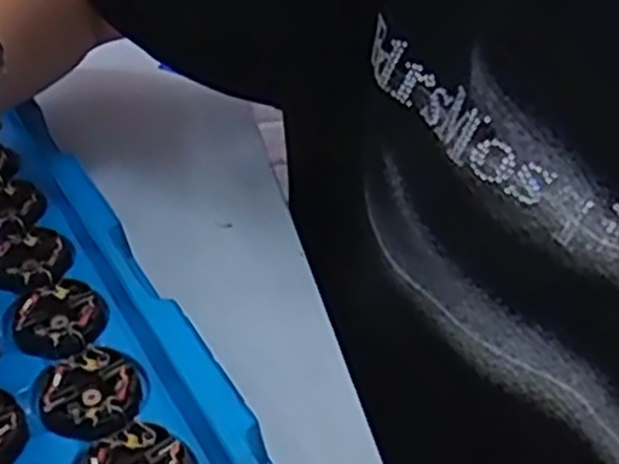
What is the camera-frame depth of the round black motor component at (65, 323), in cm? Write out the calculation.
Edges: (11, 318), (108, 318)
Actual size parallel to the image plane ≈ 3.4 cm
Apparent size = 108 - 11 = 97 px
Focal length ≈ 830 px
Depth = focal length * actual size / apparent size = 830 * 3.4 / 97 = 29.1 cm
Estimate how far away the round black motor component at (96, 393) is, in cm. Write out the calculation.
Edges: (37, 393), (143, 393)
Actual size parallel to the image plane ≈ 3.4 cm
Apparent size = 143 - 37 = 106 px
Depth = focal length * actual size / apparent size = 830 * 3.4 / 106 = 26.6 cm
